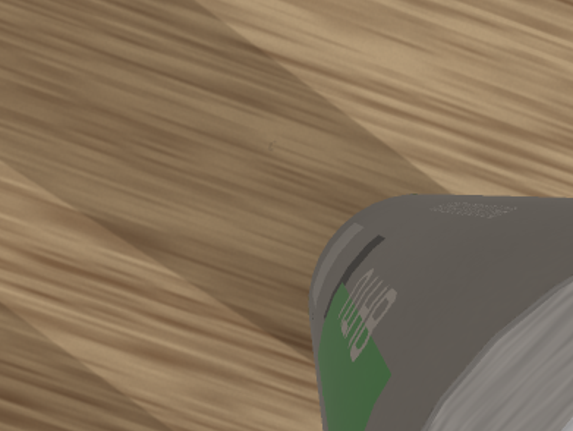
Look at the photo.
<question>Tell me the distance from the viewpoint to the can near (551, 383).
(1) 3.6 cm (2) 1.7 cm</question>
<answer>(1) 3.6 cm</answer>
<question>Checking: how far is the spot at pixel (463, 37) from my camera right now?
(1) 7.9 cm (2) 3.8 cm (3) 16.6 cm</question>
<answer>(3) 16.6 cm</answer>
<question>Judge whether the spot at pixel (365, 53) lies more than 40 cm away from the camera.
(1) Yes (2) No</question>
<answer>(2) No</answer>
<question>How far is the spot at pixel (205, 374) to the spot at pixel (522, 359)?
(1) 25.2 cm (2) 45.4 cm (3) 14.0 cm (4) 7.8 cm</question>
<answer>(3) 14.0 cm</answer>
